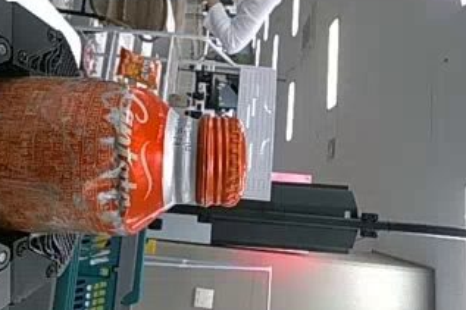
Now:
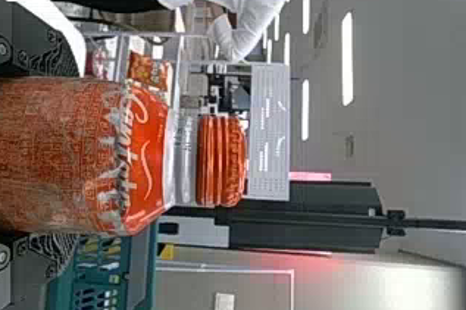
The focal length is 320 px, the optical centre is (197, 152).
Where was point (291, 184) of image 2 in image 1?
[273, 185]
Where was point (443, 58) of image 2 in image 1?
[422, 69]
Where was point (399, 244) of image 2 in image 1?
[371, 245]
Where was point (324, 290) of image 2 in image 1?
[300, 287]
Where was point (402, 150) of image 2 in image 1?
[380, 155]
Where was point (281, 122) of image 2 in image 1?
[266, 122]
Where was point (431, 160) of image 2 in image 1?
[406, 166]
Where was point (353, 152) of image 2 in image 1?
[334, 154]
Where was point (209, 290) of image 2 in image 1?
[190, 284]
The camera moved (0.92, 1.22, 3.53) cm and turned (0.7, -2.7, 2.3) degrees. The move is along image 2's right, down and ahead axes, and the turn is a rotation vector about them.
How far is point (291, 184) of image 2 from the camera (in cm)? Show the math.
Match in image 1: (273, 185)
Lens distortion: small
Without the rotation = (273, 185) rotated by (-0.7, 2.7, -2.3) degrees = (291, 186)
Parallax in y = 186 - 184 = 2 px, too small to triangulate
Depth ≈ 159.3 cm
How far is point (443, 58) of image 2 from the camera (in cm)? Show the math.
Match in image 1: (422, 69)
Lens distortion: small
Without the rotation = (422, 69) rotated by (-0.7, 2.7, -2.3) degrees = (441, 61)
Parallax in y = 61 - 58 = 3 px, too small to triangulate
Depth ≈ 240.8 cm
